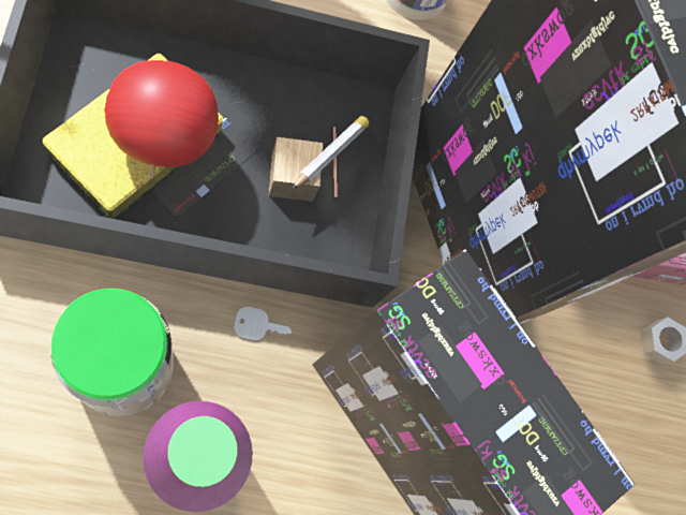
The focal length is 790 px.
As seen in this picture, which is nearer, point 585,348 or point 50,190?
point 50,190

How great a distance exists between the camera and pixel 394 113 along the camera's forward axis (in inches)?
25.74

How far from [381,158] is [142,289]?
22.1 cm

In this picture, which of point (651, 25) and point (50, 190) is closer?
point (651, 25)

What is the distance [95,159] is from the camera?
0.579m

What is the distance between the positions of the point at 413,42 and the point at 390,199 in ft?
0.403

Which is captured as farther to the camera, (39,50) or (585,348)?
(585,348)

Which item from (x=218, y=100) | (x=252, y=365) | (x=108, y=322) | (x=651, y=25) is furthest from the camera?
(x=218, y=100)

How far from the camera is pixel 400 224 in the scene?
564 millimetres

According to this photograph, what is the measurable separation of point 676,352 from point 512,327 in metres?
0.299

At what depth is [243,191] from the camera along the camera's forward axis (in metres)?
0.624

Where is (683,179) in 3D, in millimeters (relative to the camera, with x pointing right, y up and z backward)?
(153, 35, -352)

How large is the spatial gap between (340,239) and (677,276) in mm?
287

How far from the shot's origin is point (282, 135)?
2.108ft

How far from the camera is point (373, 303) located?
23.93 inches

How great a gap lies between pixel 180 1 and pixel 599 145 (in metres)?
0.348

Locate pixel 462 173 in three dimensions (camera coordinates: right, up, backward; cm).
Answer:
(8.6, 6.1, -56.5)

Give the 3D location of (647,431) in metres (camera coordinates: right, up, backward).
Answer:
(0.249, -0.142, -0.641)

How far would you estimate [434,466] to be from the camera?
1.532 ft

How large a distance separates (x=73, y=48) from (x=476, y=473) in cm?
45.5

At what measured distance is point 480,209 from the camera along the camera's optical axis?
0.553 meters

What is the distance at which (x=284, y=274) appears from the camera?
22.25 inches

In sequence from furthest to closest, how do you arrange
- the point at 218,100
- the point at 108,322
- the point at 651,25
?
1. the point at 218,100
2. the point at 108,322
3. the point at 651,25
